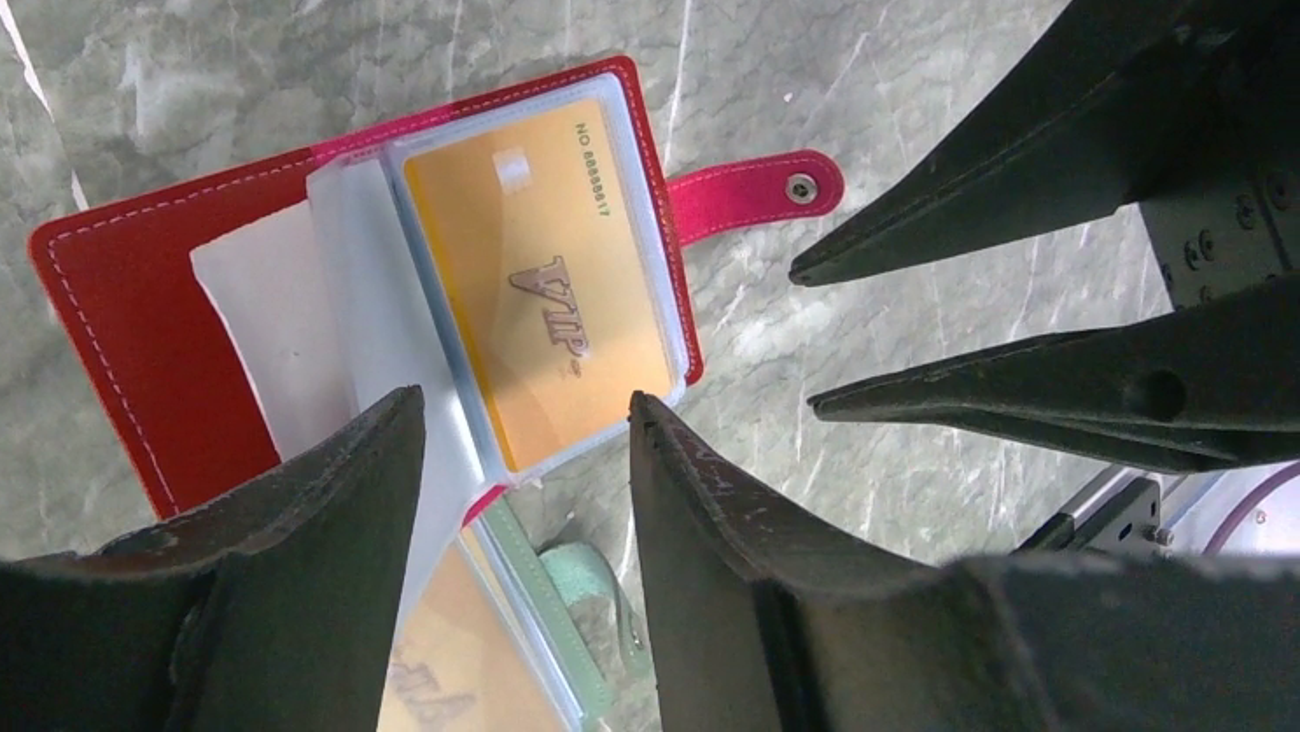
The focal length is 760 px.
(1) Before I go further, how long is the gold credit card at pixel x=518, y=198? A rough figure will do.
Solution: 9 cm
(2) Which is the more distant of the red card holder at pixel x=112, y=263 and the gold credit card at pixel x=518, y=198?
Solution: The gold credit card
